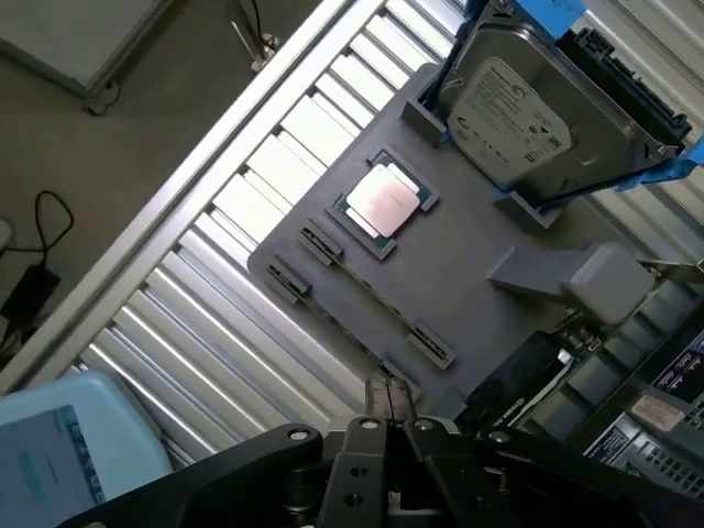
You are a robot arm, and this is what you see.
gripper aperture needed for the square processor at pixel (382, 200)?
Close to 43 mm.
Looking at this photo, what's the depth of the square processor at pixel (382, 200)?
Around 312 mm.
